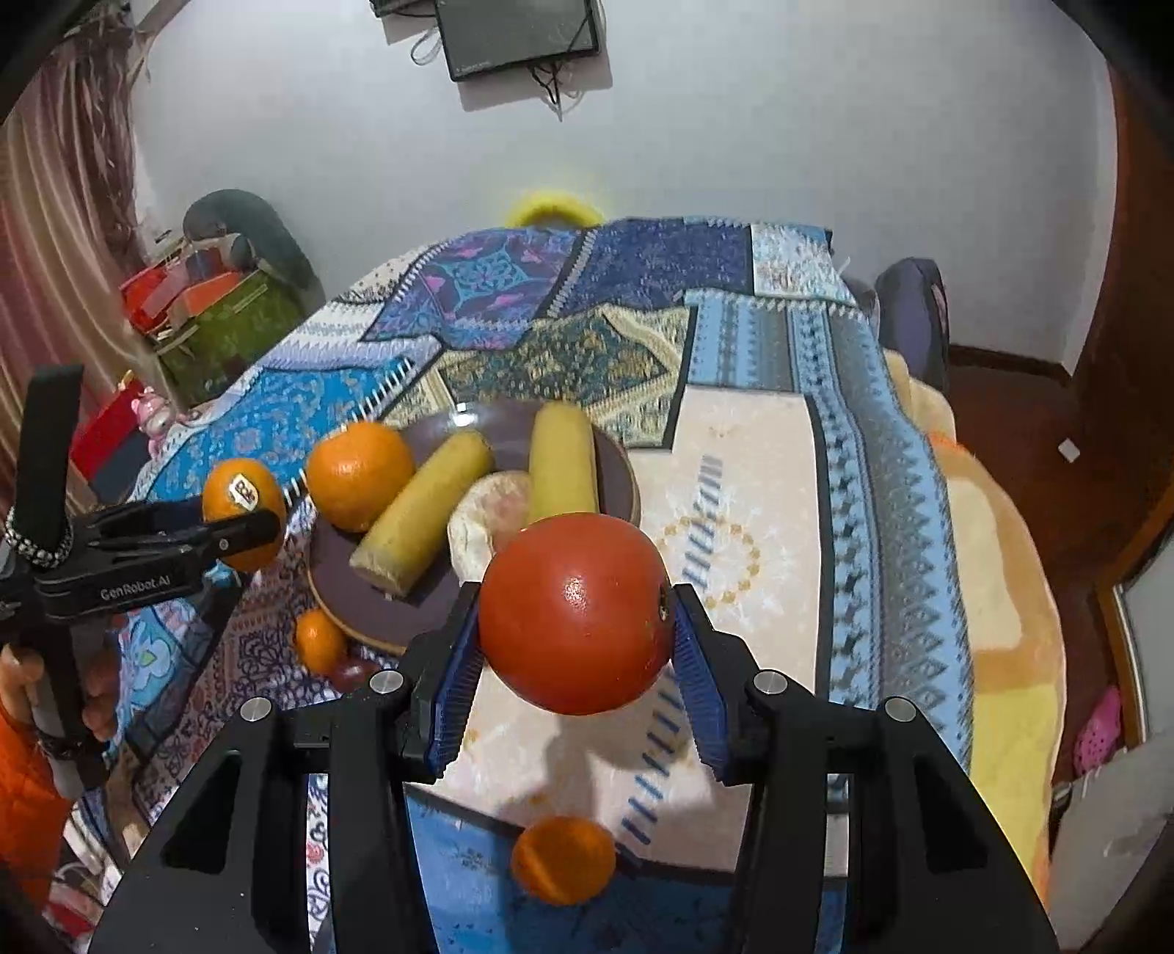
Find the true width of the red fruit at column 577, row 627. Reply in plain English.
The real width of the red fruit at column 577, row 627 is roughly 4.3cm.
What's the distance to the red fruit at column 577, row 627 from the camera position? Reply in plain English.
The z-distance from the camera to the red fruit at column 577, row 627 is 8.8cm.
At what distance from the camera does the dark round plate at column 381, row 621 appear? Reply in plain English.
Relative to the camera, the dark round plate at column 381, row 621 sits at a depth of 20.1cm.
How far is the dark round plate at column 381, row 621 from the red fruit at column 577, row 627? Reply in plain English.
The red fruit at column 577, row 627 lies at a distance from the dark round plate at column 381, row 621 of about 15.2cm.
